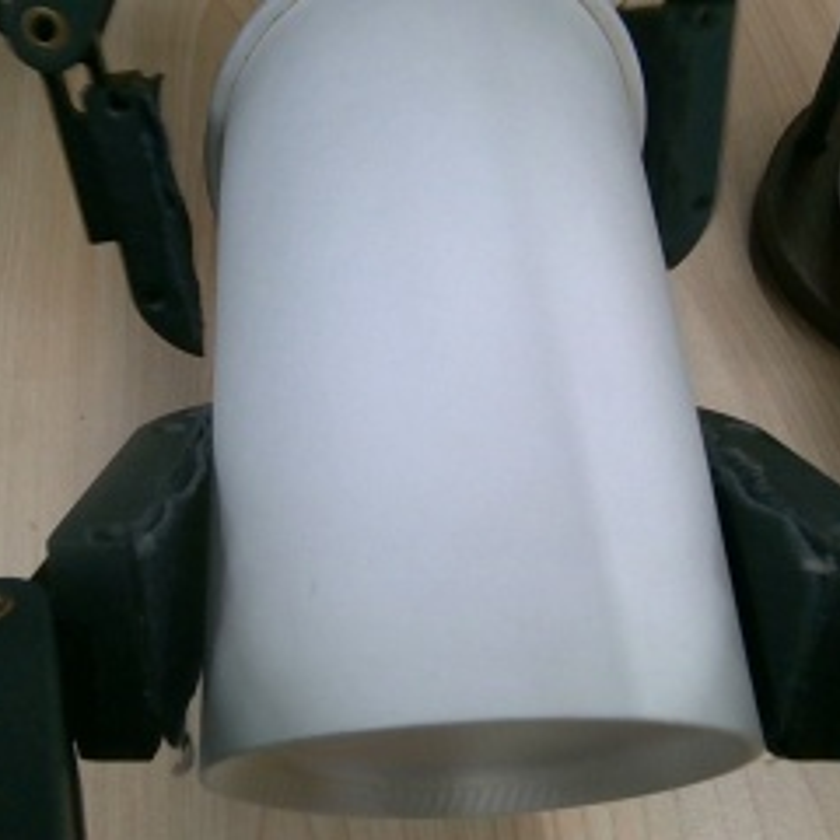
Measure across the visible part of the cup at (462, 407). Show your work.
Real size ≈ 5.0 cm
Edge pixels: (215, 407), (694, 407)
Size in pixels = 694 − 215 = 479 px
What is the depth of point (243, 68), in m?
0.098
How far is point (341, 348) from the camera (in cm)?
7.2
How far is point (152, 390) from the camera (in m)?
0.223
